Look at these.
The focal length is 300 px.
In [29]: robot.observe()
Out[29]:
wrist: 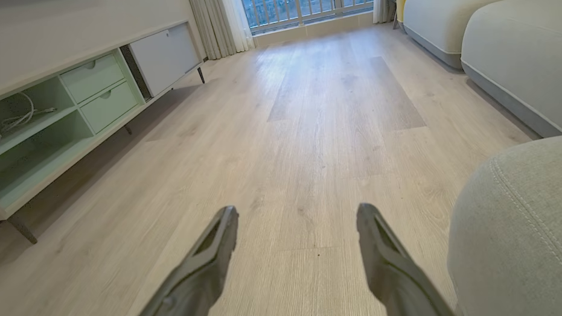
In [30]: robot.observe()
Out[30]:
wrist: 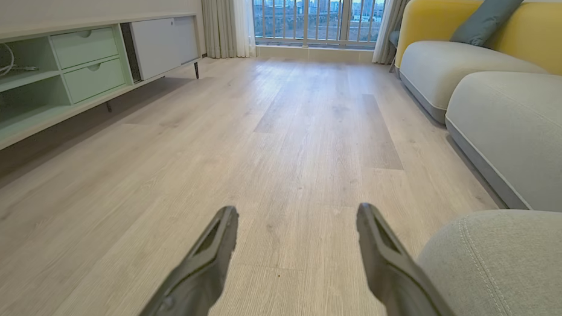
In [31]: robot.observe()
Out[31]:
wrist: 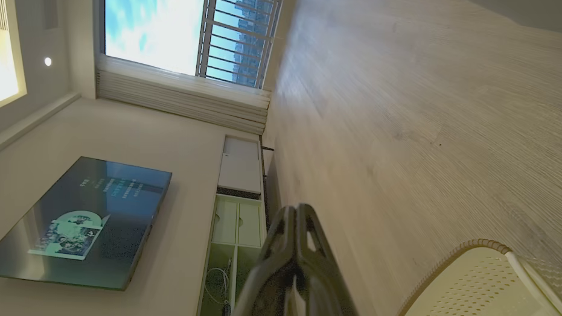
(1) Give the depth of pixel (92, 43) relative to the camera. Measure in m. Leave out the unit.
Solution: 3.63
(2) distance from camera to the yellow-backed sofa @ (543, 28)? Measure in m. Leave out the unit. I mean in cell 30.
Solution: 1.70
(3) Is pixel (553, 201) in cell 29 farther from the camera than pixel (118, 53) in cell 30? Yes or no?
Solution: No
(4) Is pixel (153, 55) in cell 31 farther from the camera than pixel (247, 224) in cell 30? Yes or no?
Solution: Yes
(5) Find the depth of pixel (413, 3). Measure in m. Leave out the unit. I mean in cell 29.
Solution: 2.24
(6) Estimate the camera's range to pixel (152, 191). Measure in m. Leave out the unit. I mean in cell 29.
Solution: 1.30
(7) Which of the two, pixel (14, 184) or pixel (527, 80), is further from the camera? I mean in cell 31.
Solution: pixel (14, 184)
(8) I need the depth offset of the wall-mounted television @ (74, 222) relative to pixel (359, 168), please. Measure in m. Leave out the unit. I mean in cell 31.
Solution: 0.82
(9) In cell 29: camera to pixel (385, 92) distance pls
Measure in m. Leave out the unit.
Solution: 1.66
